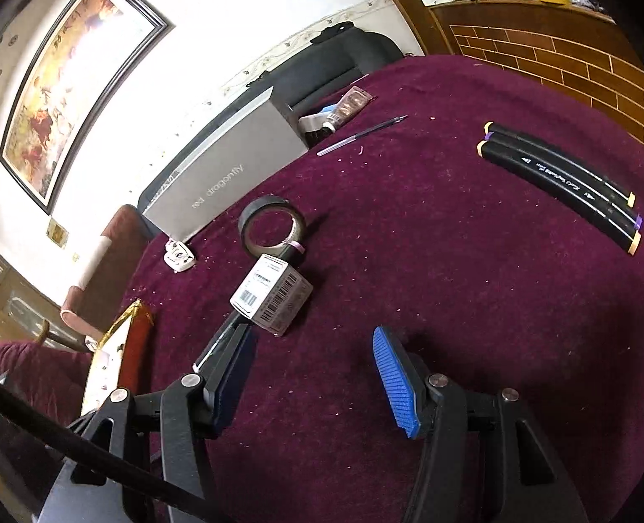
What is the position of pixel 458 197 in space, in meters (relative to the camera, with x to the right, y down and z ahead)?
(0.100, -0.047, 0.166)

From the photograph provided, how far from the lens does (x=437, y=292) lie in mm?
138

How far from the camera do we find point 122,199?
4.899ft

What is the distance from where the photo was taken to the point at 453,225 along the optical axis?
0.16m

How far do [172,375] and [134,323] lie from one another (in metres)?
0.12

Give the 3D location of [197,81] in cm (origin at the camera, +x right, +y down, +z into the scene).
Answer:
(-72.8, -108.2, 113.2)

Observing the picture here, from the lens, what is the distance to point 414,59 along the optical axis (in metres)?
0.37

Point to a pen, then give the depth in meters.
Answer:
(361,134), 0.292 meters

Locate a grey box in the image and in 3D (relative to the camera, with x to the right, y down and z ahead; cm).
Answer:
[225, 171], at (-14.0, -13.3, 34.3)

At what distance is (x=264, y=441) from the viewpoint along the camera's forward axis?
137 millimetres

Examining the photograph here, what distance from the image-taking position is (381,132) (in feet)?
0.90

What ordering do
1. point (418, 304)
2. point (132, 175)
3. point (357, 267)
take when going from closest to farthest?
1. point (418, 304)
2. point (357, 267)
3. point (132, 175)

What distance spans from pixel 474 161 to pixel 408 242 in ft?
0.31

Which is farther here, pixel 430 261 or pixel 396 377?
pixel 430 261

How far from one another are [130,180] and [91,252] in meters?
0.62

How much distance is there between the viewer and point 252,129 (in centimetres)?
30.8

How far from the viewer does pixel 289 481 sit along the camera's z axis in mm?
111

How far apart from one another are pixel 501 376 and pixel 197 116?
1.75 m

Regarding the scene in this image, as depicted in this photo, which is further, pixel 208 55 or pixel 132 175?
pixel 132 175

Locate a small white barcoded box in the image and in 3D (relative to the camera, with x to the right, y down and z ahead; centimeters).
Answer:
[270, 299], at (-3.5, 2.5, 17.1)
